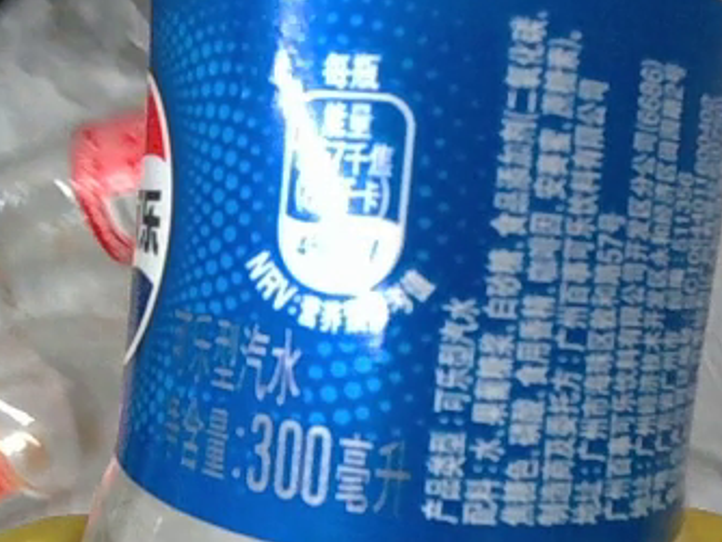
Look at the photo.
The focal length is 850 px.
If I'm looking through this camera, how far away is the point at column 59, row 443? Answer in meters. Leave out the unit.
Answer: 0.296
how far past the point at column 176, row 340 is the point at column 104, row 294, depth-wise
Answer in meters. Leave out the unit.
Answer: 0.300
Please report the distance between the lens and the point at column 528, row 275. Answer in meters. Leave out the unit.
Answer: 0.063
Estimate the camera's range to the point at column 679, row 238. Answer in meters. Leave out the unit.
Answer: 0.070
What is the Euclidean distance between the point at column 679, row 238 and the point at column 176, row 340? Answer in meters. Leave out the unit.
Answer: 0.043
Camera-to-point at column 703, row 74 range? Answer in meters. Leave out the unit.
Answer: 0.070
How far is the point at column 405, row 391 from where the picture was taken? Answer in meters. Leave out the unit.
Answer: 0.062
